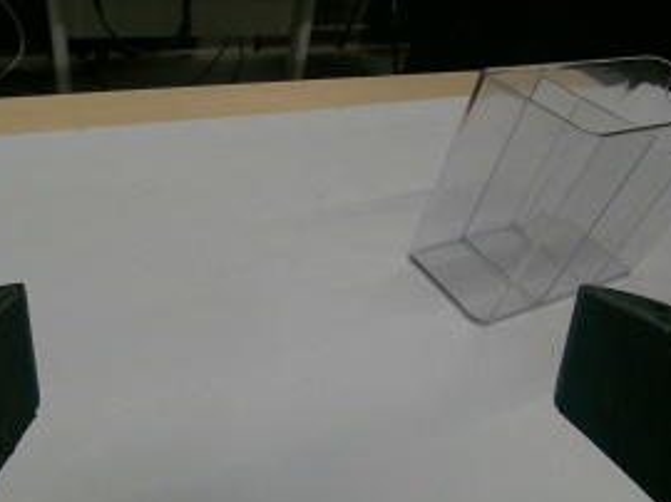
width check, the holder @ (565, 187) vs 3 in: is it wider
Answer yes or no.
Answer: Yes
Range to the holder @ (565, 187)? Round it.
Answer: 21 cm
